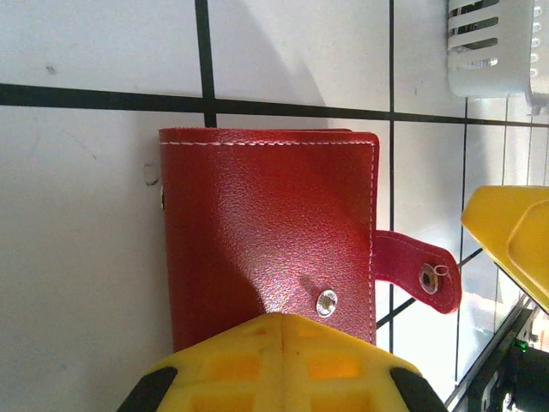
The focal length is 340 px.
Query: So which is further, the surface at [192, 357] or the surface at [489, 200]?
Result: surface at [489, 200]
